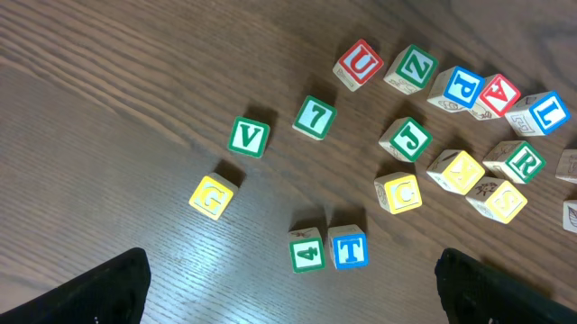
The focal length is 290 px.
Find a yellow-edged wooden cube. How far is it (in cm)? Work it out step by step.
Pixel: (455, 171)
Opposite edges: (439, 156), (472, 185)
Size in pixels = sqrt((472 - 439)^2 + (185 - 156)^2) = 44 px
Actual size: about 3.9 cm
Distance = focal length * actual size / size in pixels = 290 * 3.9 / 44 = 25.7 cm
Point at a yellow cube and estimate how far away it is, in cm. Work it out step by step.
Pixel: (215, 192)
Opposite edges: (202, 211), (224, 178)
Size in pixels = sqrt((224 - 202)^2 + (211 - 178)^2) = 40 px
Actual size: about 3.4 cm
Distance = focal length * actual size / size in pixels = 290 * 3.4 / 40 = 24.6 cm
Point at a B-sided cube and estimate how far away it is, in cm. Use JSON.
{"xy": [406, 139], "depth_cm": 25.9}
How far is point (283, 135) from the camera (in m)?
0.286
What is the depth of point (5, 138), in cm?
27.8
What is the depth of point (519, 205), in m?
0.265
